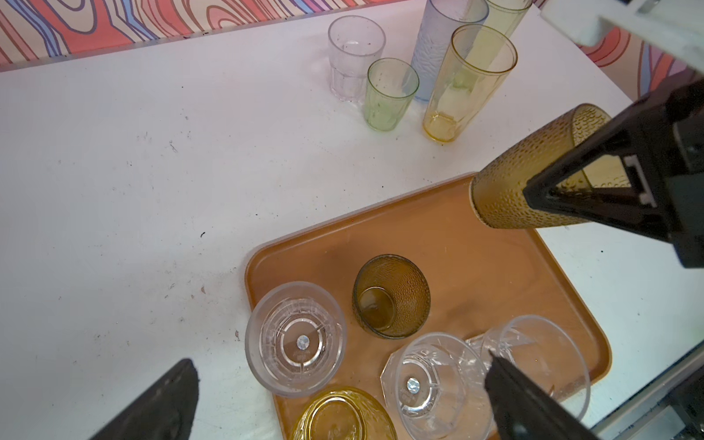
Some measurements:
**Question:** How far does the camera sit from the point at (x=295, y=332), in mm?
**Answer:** Approximately 330 mm

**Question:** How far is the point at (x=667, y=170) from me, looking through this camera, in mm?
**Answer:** Approximately 144 mm

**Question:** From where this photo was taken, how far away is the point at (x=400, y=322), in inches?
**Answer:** Approximately 12.8 in

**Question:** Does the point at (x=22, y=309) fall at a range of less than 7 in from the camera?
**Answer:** No

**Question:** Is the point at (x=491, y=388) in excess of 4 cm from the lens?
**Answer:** Yes

